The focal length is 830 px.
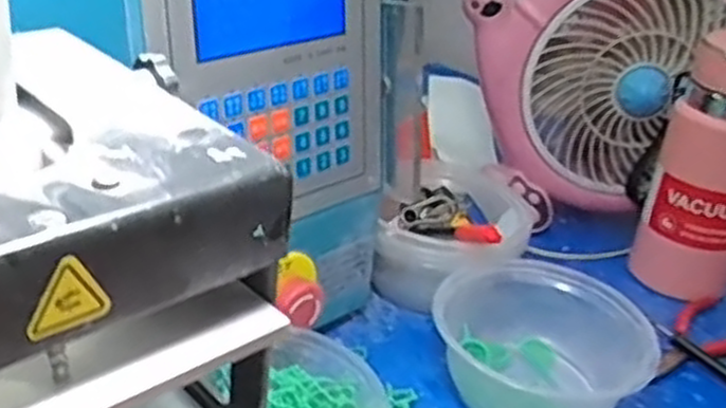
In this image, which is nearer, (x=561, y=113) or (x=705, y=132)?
(x=705, y=132)

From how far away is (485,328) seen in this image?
59.5cm

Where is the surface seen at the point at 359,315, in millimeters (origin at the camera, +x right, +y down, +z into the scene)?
(-3, 83, 619)

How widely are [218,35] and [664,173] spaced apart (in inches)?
15.14

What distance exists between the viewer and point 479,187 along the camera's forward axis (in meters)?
0.664

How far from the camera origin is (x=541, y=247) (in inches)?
28.87

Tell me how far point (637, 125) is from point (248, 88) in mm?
377

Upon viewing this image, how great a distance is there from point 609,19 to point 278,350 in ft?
1.243

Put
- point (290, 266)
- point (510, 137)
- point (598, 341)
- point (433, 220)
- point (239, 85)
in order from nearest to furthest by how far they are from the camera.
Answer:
1. point (239, 85)
2. point (290, 266)
3. point (598, 341)
4. point (433, 220)
5. point (510, 137)

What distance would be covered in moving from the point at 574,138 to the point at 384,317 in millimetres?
236

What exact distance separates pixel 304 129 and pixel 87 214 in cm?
29.9

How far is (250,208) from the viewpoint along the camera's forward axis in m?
0.229

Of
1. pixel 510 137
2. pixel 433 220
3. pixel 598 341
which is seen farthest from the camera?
pixel 510 137

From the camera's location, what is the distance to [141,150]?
0.230 metres

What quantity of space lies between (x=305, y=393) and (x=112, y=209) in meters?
0.254

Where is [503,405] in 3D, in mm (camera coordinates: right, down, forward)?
(86, 125, 523)

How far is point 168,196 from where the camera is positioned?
21.0cm

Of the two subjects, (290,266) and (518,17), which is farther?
(518,17)

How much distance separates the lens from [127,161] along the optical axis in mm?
224

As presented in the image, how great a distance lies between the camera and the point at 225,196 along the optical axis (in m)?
0.222

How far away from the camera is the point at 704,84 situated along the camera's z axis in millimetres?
627

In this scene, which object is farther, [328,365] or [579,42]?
[579,42]

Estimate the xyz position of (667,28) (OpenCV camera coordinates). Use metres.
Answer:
(0.239, -0.139, 0.671)
